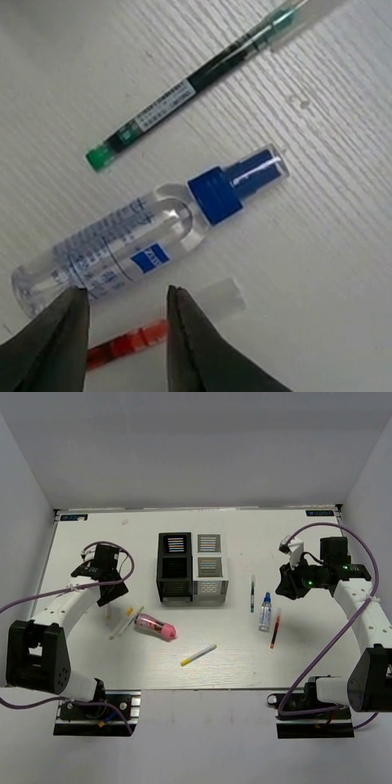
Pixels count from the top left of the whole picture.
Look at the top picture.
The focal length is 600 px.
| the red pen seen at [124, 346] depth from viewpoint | 27.6 centimetres |
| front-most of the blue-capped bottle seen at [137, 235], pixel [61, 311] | pixel [61, 311] |
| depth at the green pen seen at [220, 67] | 27.6 centimetres |
